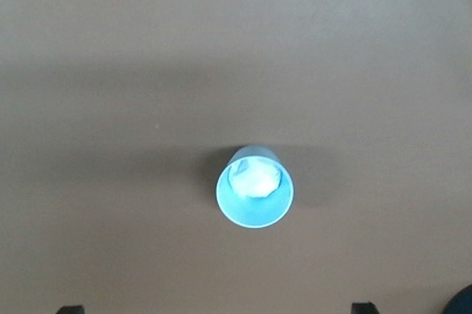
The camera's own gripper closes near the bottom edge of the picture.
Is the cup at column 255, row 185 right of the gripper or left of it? It's right for the cup at column 255, row 185.
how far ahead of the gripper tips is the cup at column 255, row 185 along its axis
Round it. That'd be 0.34 metres.
